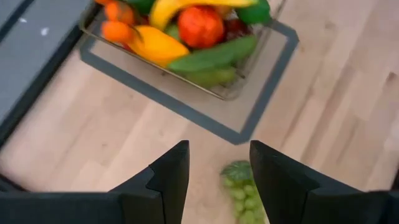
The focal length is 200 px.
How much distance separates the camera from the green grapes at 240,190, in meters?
Roughly 0.353 m.

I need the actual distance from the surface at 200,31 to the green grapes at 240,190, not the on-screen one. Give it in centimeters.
Roughly 27.7 cm.

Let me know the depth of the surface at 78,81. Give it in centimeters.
Roughly 42.7 cm.

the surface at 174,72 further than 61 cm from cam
Nope.

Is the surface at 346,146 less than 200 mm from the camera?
Nope.

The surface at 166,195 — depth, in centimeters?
Roughly 6.3 cm.

